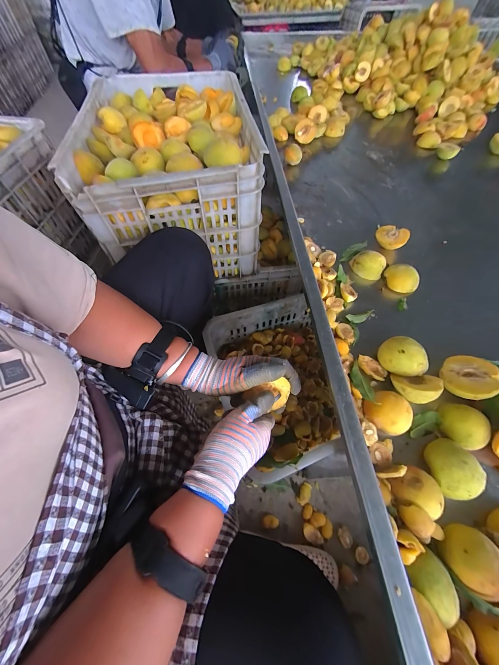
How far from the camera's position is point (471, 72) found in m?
0.964

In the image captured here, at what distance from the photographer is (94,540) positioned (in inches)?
9.35

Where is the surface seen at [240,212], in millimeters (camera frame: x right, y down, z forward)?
(-18, -236, 489)

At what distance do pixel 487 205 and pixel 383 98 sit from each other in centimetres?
60.4

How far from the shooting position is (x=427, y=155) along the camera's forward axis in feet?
2.605

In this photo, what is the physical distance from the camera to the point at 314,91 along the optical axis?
3.165ft

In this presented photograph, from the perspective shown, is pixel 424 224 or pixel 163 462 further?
pixel 424 224

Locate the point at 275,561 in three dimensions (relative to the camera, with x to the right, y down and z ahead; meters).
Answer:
(0.028, 0.247, 0.268)

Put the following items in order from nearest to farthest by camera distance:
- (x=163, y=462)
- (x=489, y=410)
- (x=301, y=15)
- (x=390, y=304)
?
(x=163, y=462), (x=489, y=410), (x=390, y=304), (x=301, y=15)

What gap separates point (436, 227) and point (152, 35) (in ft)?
2.930

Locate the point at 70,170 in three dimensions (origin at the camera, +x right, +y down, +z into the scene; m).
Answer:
(-0.315, -0.285, 0.435)

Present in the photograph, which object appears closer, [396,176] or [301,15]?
[396,176]

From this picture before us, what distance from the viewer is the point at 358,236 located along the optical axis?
0.553 meters

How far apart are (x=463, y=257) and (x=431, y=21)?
1.123 m

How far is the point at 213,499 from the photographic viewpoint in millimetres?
236

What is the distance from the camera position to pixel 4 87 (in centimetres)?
158.9

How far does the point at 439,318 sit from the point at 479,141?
81.3 centimetres

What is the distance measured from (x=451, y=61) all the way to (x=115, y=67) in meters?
1.205

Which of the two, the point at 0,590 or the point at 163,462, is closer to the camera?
the point at 0,590

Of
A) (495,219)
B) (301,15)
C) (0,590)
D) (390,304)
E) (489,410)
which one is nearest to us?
(0,590)

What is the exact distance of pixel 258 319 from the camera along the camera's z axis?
62.5 centimetres

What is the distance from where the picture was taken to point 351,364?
376 mm

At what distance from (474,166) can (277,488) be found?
111.1 cm
